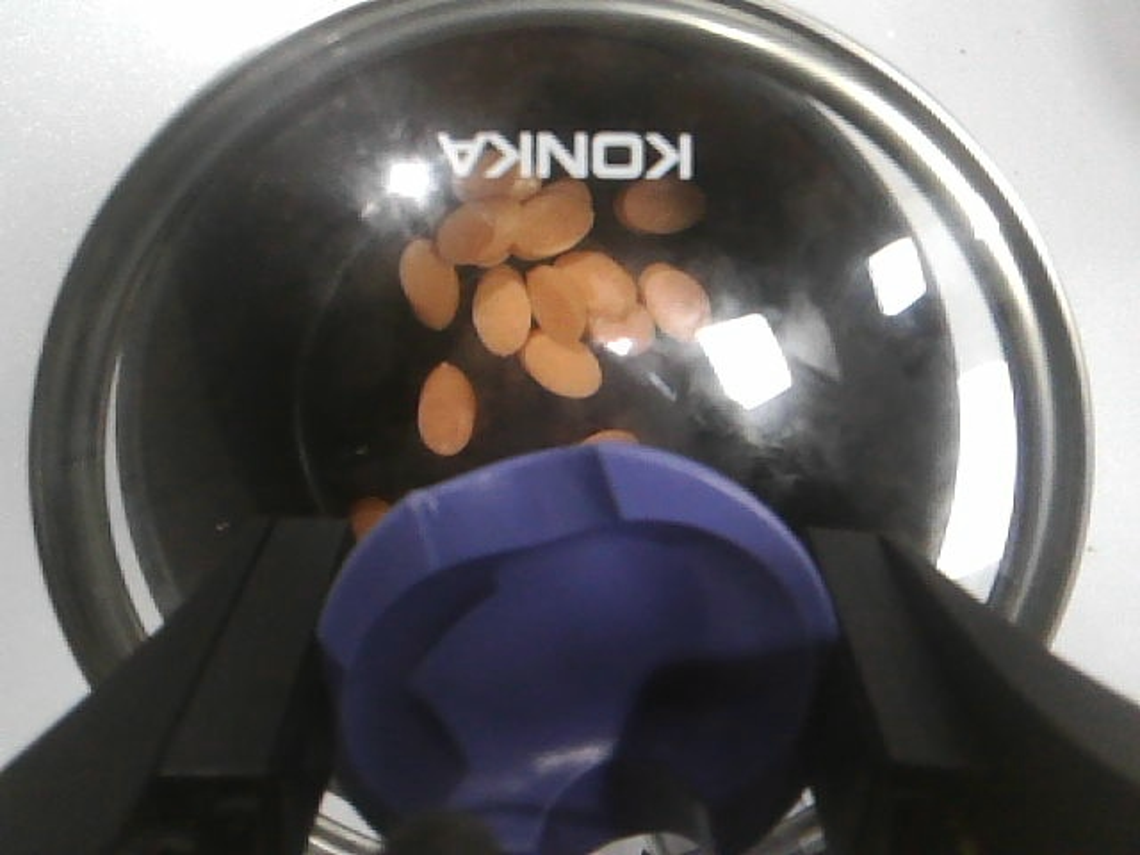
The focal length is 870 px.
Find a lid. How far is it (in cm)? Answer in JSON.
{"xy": [773, 271], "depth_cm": 25.7}
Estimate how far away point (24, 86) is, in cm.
25.8
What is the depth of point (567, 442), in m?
0.260
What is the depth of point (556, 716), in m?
0.092
